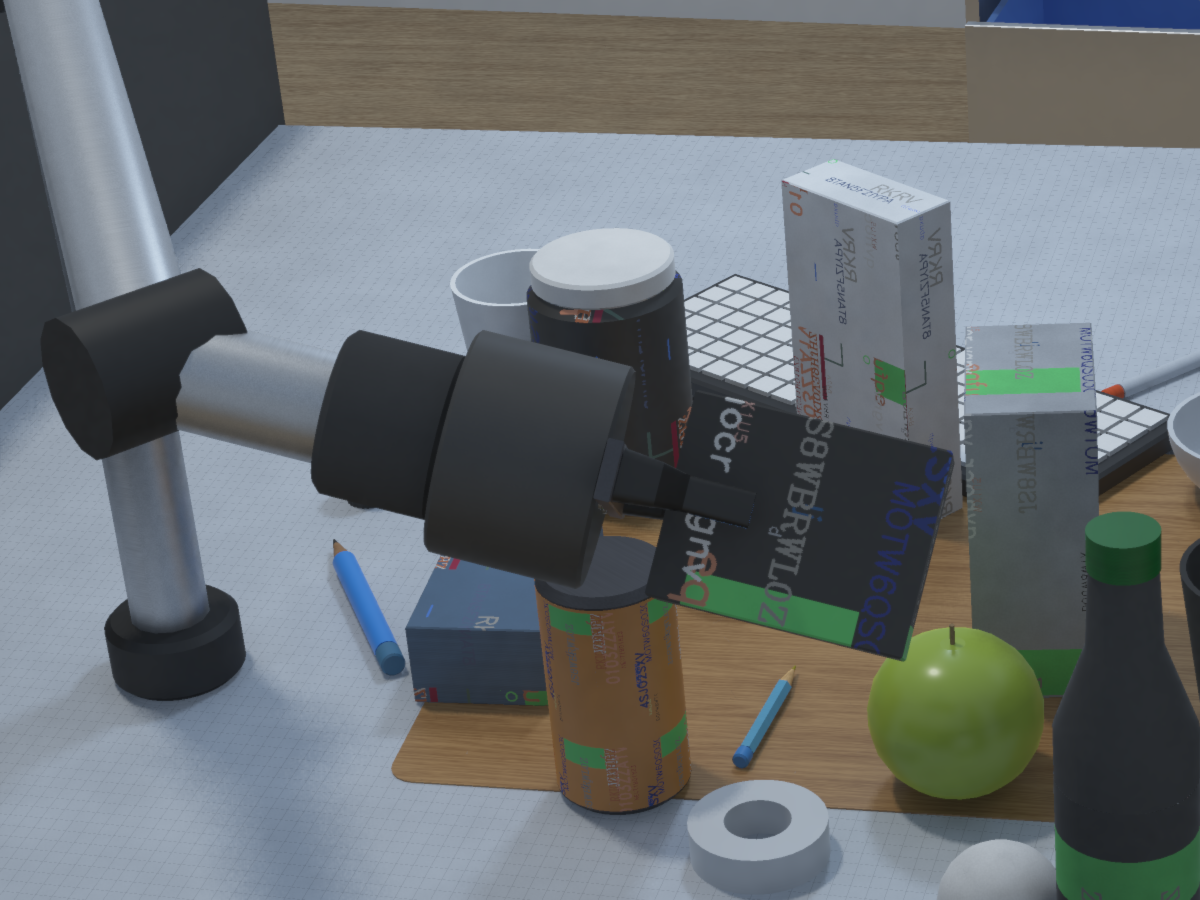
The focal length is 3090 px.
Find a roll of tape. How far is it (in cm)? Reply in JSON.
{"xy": [759, 857], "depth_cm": 141.7}
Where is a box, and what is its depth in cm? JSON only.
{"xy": [806, 526], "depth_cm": 109.3}
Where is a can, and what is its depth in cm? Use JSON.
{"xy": [614, 684], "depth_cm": 145.0}
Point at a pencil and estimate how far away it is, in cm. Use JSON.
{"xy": [763, 721], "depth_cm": 153.7}
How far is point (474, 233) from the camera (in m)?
2.135
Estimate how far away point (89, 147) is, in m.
1.238
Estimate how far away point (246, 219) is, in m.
2.194
